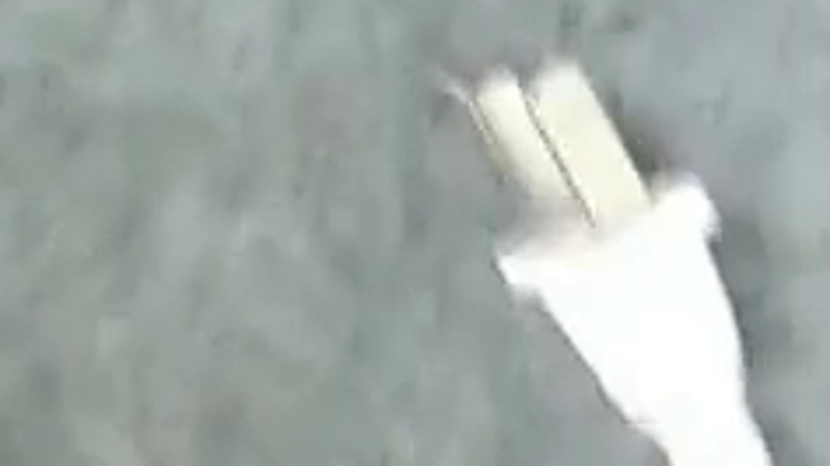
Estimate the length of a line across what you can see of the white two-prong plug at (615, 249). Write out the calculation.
Actual size ≈ 5.0 cm
Opposite edges: (481, 77), (765, 441)
Size in pixels = sqrt((765 - 481)^2 + (441 - 77)^2) = 462 px
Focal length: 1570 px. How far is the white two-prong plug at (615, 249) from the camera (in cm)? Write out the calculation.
Distance from the camera = focal length * actual size / size in pixels = 1570 * 5.0 / 462 = 17.0 cm
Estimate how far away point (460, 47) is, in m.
0.159
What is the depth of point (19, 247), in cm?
17.6
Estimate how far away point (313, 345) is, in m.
0.175
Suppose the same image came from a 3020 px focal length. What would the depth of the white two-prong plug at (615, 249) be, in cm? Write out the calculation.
Distance from the camera = focal length * actual size / size in pixels = 3020 * 5.0 / 462 = 32.7 cm
